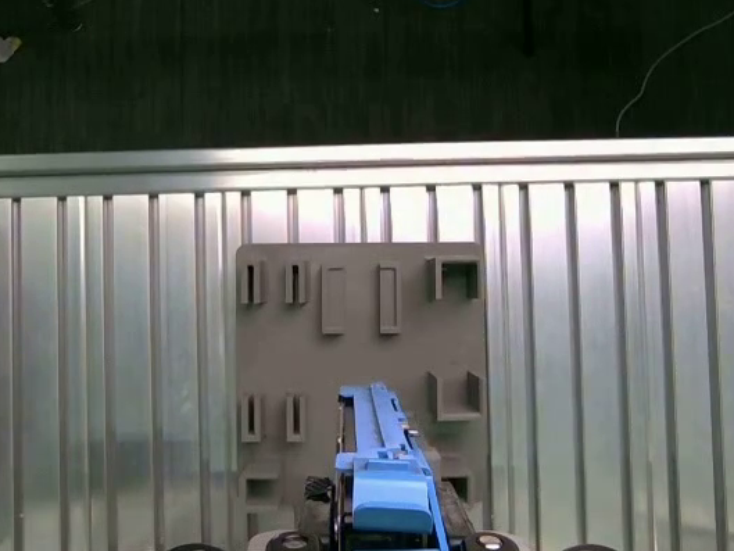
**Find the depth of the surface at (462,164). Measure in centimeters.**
Roughly 47.5 cm.

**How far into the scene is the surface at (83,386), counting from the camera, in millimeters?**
Roughly 455 mm.

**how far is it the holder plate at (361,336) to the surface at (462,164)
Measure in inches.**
Roughly 6.7 in.

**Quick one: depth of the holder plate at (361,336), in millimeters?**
Roughly 455 mm.

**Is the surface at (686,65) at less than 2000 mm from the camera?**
Yes.

